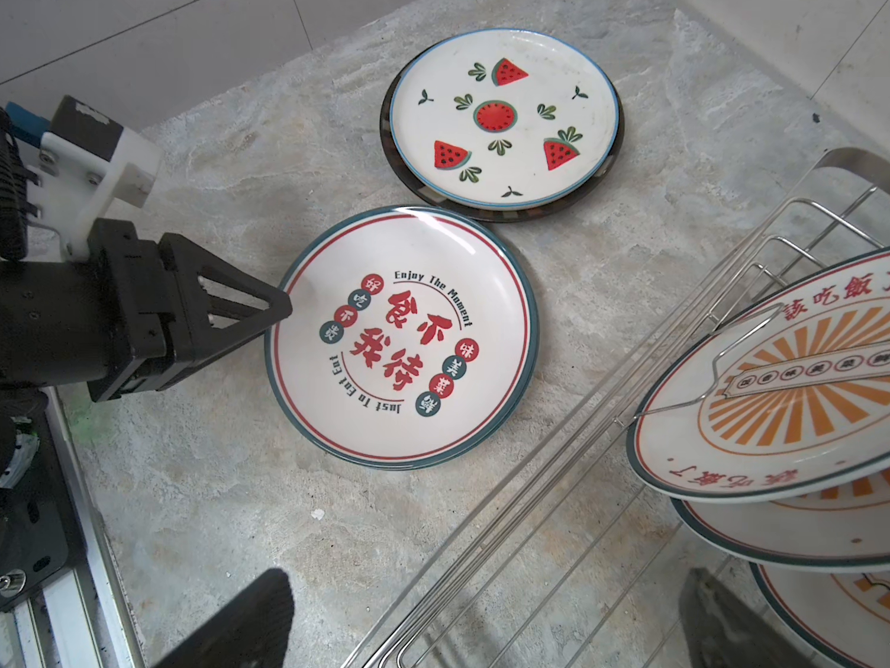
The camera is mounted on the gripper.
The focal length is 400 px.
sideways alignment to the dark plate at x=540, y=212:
0.06m to the right.
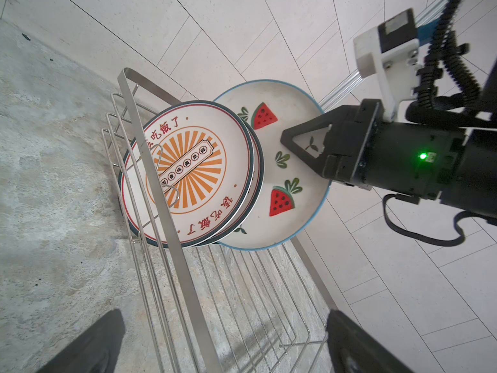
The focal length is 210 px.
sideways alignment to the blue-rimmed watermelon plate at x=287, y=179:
0.08m to the right.
